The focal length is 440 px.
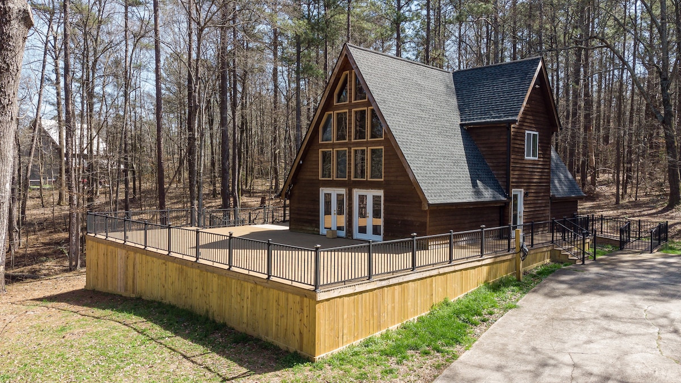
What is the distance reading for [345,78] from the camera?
17125mm

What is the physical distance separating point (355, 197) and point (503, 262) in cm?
582

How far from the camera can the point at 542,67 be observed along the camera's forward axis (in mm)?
18719

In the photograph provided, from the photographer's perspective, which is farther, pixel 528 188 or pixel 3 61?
pixel 528 188

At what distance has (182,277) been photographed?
13.2 m

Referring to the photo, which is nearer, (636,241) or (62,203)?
(636,241)

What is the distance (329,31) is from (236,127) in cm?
958

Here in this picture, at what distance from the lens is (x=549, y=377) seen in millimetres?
7898

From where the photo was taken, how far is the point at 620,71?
3525 centimetres

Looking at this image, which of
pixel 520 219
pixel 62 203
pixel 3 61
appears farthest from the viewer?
pixel 62 203

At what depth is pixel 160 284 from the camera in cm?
1429

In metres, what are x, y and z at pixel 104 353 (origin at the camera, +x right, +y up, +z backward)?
(-5.51, -3.78, -10.30)

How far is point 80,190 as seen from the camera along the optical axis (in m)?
24.4

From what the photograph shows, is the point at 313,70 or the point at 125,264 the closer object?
the point at 125,264

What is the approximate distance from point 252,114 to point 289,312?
35.2 meters

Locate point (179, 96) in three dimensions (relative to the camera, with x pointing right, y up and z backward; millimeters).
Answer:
(-12026, 7059, -32875)

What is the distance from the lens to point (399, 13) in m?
29.7

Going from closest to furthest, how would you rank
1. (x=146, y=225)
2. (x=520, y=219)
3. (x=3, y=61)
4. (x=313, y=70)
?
(x=3, y=61) → (x=146, y=225) → (x=520, y=219) → (x=313, y=70)

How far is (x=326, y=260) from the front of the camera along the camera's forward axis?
1080 centimetres

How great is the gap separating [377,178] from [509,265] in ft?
17.5

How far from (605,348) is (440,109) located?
11510mm

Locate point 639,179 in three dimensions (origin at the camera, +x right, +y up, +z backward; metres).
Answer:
(23.88, 1.00, -35.28)

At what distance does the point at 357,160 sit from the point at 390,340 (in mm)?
8409
